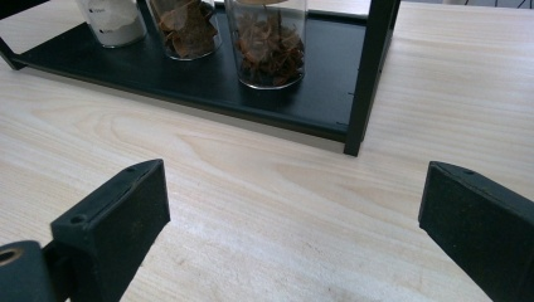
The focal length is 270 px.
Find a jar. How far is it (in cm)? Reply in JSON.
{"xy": [266, 22], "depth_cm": 20.0}
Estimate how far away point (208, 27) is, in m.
0.276
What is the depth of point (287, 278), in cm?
14.1
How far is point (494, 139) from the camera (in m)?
0.196
